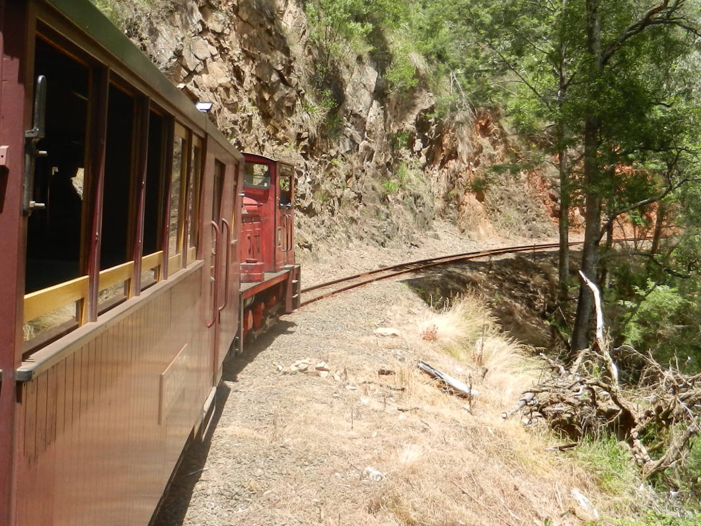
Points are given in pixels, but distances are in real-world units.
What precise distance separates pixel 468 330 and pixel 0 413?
41.3 feet

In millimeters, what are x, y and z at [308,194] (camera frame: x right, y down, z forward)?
(-1114, -1831, 20169)

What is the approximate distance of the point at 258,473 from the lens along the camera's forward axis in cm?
662

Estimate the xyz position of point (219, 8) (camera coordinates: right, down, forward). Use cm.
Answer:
(-302, -585, 1711)

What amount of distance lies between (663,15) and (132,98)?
47.6 feet

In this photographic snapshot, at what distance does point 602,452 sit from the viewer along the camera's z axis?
9465mm

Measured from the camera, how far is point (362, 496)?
6424mm

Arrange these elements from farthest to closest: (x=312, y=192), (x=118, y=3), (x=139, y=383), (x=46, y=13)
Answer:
(x=312, y=192)
(x=118, y=3)
(x=139, y=383)
(x=46, y=13)

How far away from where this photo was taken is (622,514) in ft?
26.9

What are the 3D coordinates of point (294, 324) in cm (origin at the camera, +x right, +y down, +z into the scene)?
(-91, 96, 1241)

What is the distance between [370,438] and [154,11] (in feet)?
36.4

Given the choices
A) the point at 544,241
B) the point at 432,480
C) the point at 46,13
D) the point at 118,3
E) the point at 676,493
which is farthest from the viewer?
the point at 544,241

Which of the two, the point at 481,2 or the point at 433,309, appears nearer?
the point at 433,309

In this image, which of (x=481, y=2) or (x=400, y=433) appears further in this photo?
(x=481, y=2)

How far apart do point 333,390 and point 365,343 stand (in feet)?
8.26

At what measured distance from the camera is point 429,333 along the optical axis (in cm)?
1300

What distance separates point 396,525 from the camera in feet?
20.0

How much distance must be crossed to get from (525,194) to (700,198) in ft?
63.0

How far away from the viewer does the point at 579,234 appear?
1316 inches

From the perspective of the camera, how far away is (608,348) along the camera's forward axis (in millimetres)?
11283

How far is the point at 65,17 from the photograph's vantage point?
243 centimetres

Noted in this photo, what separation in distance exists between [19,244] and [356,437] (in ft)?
18.7

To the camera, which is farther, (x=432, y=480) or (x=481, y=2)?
(x=481, y=2)
